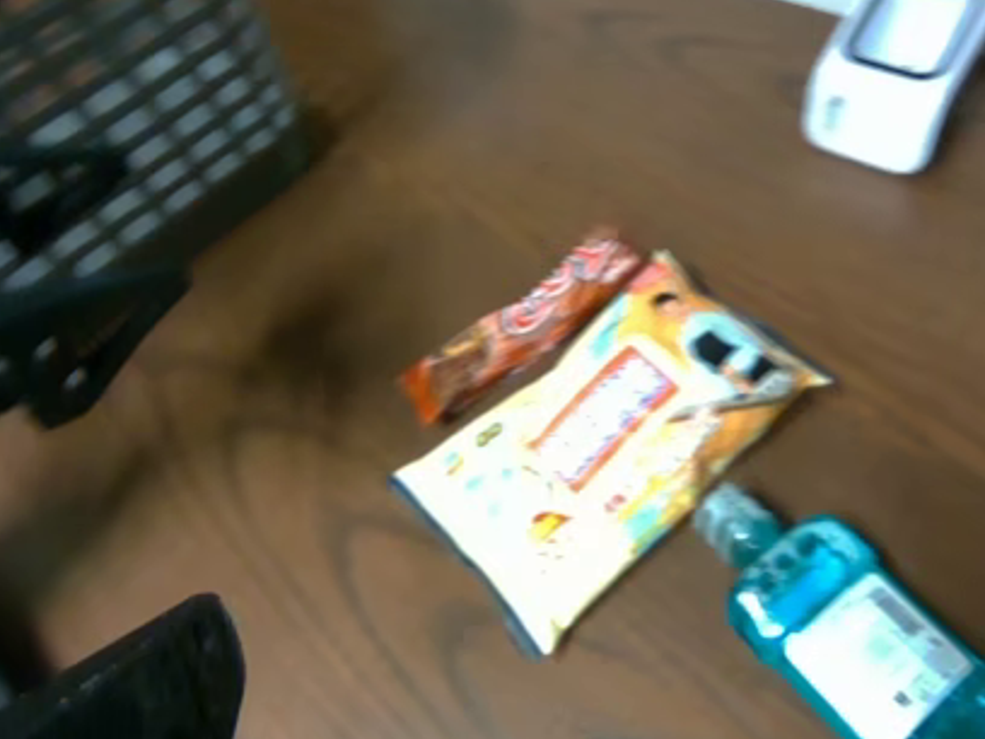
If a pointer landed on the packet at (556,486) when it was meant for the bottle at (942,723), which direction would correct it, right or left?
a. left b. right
b.
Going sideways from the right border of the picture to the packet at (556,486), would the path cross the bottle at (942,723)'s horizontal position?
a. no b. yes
b.
